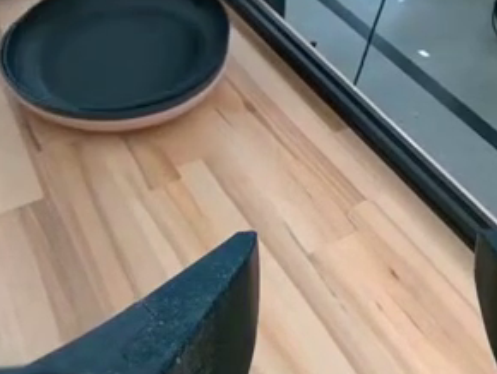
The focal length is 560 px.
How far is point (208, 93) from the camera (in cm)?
52.4
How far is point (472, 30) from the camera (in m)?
2.345
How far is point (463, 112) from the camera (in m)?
1.947
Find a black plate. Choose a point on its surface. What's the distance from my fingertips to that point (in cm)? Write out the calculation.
Where the fingertips would meet: at (376, 249), depth ≈ 10.9 cm
Black plate: at (113, 50), depth ≈ 52.7 cm
Forward = object depth - fingertip depth = 52.7 - 10.9 = 41.8 cm
Right of the fingertips ≈ -20.9 cm
Down from the fingertips ≈ -11.7 cm
Distance = √(forward² + right² + down²) = √(41.8² + (-20.9)² + (-11.7)²) = 48.2 cm
